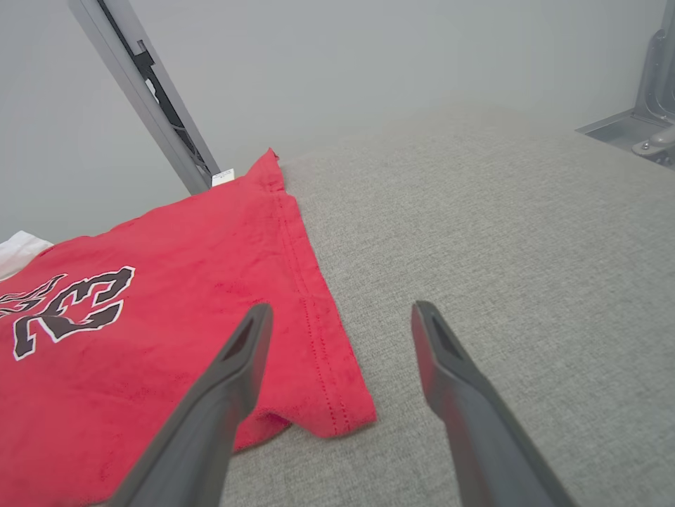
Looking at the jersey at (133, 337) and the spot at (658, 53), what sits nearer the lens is the jersey at (133, 337).
